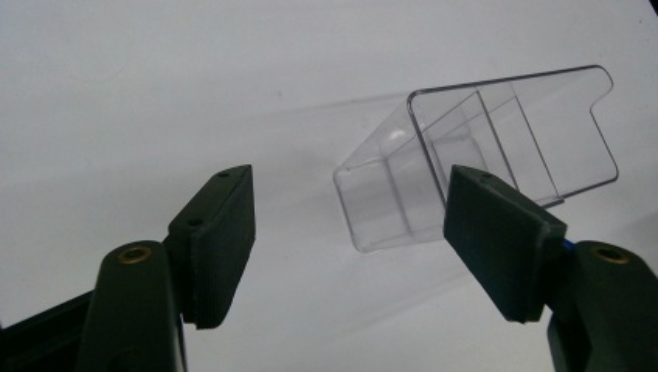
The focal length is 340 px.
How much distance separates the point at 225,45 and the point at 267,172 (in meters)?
0.096

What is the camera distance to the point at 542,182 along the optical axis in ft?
0.659

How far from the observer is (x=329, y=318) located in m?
0.207

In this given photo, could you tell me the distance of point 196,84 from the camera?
22.0 centimetres

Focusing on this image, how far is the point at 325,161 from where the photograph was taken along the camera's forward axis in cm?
23.3

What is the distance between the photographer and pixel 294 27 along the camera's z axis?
0.836 ft

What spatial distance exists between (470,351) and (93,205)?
25.2cm

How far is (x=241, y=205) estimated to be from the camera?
95mm

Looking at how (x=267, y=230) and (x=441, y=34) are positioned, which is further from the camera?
(x=441, y=34)

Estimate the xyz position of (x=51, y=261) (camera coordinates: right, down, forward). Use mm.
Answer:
(-144, 39, 173)

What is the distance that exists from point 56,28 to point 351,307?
0.250 m

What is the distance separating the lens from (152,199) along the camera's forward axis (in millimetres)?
195

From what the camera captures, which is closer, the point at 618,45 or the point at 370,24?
the point at 370,24

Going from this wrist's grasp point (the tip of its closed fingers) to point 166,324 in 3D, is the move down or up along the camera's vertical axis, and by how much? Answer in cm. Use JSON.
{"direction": "down", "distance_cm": 2.0}

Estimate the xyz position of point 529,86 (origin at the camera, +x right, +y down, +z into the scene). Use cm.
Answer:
(10.2, -5.1, 17.1)

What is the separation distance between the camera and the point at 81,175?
0.187 meters

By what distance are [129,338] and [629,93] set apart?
482mm

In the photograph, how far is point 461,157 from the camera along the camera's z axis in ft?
0.861

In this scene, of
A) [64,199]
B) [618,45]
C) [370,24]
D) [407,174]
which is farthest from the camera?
[618,45]

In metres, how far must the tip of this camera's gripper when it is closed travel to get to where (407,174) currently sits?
0.045

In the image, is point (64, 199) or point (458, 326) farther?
point (458, 326)

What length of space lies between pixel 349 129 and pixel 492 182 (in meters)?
0.161

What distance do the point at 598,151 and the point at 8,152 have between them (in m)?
0.326

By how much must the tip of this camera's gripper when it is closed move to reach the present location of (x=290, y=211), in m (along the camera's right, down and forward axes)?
(-0.034, 0.014, 0.105)

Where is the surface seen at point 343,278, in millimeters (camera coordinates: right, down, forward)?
(9, 59, 216)

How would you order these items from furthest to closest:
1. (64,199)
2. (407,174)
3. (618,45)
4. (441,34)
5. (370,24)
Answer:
(618,45) > (441,34) > (370,24) > (64,199) > (407,174)

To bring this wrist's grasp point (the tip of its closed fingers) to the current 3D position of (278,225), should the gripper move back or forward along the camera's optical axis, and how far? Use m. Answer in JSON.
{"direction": "forward", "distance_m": 0.101}
